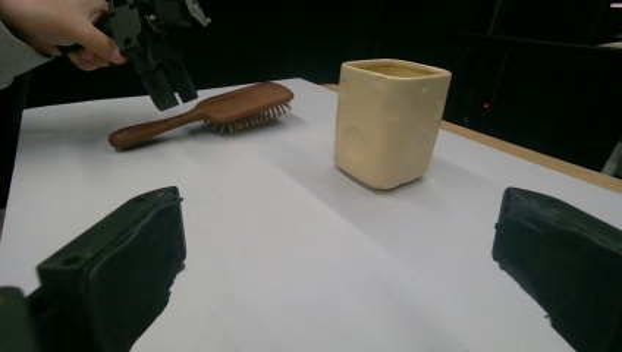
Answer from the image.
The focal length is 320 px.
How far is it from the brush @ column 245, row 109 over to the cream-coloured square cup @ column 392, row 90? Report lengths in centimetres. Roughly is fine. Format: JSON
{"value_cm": 21}
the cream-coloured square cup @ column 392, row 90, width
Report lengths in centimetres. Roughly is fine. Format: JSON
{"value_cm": 9}
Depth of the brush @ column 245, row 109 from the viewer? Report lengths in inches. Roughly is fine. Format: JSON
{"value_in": 16}
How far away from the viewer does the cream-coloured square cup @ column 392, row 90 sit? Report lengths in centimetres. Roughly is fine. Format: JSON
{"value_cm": 26}
